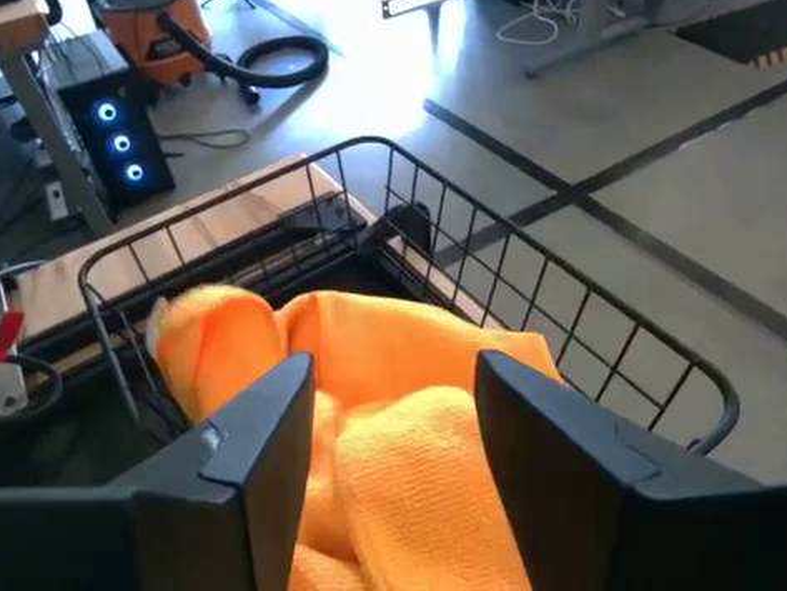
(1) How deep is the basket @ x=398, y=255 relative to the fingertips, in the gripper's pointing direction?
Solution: Around 341 millimetres to go.
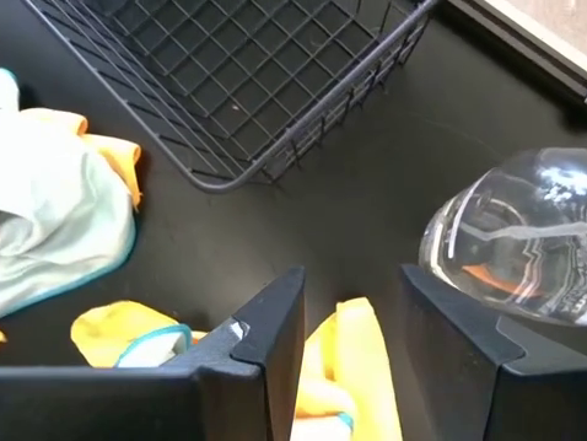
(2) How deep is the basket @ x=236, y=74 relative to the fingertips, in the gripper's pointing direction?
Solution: Around 286 millimetres to go.
